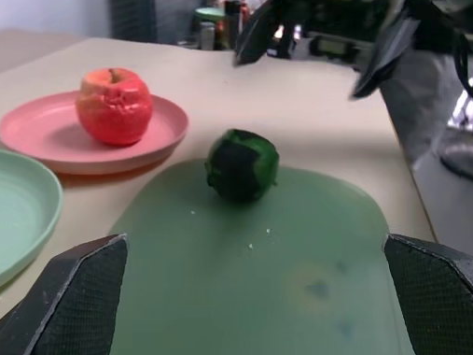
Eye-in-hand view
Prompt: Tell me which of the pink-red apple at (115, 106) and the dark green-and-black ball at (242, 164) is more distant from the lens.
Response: The pink-red apple

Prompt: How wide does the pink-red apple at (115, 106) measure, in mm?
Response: 70 mm

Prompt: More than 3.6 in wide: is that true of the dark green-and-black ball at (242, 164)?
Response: No

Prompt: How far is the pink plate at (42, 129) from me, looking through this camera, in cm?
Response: 38.6 cm

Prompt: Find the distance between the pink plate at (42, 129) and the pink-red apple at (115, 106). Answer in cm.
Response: 9.9 cm

